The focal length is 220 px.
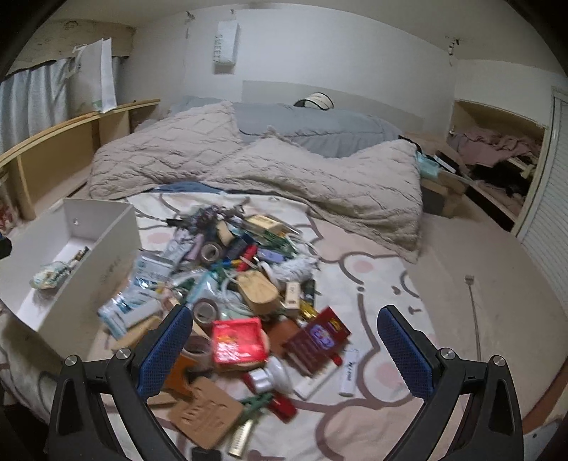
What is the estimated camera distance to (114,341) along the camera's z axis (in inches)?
8.85

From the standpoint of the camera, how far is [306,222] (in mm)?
523

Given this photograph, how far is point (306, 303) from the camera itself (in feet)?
1.08

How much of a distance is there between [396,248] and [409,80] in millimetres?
1153

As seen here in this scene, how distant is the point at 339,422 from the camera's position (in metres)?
0.19

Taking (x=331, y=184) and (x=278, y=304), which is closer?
(x=278, y=304)

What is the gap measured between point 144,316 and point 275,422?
0.21 m

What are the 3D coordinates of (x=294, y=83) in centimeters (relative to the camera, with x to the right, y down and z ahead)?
(4.5, -86.7, 93.2)

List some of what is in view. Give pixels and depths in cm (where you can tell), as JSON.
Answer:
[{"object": "dark red box", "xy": [318, 337], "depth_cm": 26.5}, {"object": "cluttered alcove", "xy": [497, 149]}, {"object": "grey duvet", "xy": [312, 128], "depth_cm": 81.5}, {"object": "red packet", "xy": [239, 339], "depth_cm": 24.9}]

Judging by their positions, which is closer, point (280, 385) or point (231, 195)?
point (280, 385)

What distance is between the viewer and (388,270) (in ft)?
1.39

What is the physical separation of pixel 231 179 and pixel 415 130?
1.18m

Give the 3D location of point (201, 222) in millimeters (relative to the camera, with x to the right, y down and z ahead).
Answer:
(-150, -46, 375)

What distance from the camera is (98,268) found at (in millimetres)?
245

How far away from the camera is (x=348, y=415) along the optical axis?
0.652 ft

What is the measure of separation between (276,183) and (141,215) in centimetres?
37.1

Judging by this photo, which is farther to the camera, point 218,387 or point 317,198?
point 317,198

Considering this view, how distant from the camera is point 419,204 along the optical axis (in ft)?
1.58
